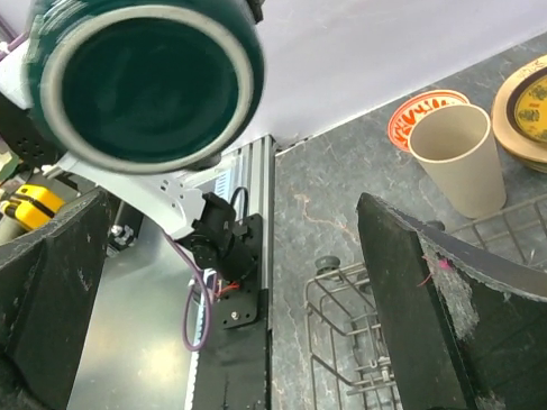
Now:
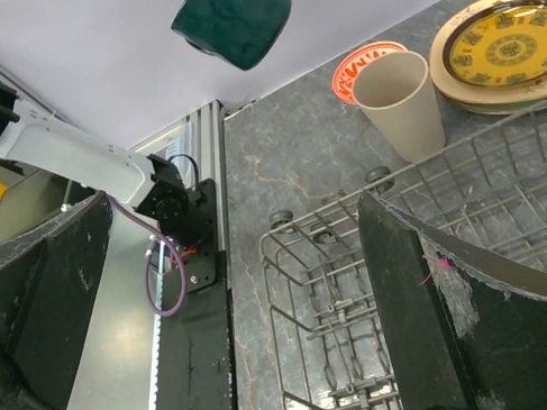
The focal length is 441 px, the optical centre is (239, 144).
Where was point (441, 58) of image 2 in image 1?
[506, 111]
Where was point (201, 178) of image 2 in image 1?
[249, 212]
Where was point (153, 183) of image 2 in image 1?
[202, 216]
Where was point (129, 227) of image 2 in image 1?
[173, 255]
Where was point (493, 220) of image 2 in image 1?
out of view
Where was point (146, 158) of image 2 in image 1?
[196, 189]
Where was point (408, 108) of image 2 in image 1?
[467, 164]
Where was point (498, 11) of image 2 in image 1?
out of view
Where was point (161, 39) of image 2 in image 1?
hidden
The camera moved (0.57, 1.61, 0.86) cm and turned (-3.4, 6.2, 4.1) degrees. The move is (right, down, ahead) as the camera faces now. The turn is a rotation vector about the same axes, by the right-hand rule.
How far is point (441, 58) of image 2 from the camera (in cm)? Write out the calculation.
Same point in image 1: (506, 111)
Lens distortion: small
Corrected for the turn = (506, 111) rotated by (3.4, -6.2, -4.1) degrees = (442, 71)
Shift in y = 71 - 58 = 13 px
Pixels from centre = 71 - 144 = -73 px
Depth = (focal length * move down - pixels from centre * move ahead) / shift = (441 * 1.61 - (-73) * 0.86) / 13 = (710.01 - (-62.78)) / 13 = 772.79 / 13 = 59.4 cm
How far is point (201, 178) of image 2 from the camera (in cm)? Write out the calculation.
Same point in image 1: (249, 212)
Lens distortion: small
Corrected for the turn = (249, 212) rotated by (3.4, -6.2, -4.1) degrees = (205, 186)
Shift in y = 186 - 178 = 8 px, too small to triangulate
Depth by eye ≈ 78.9 cm
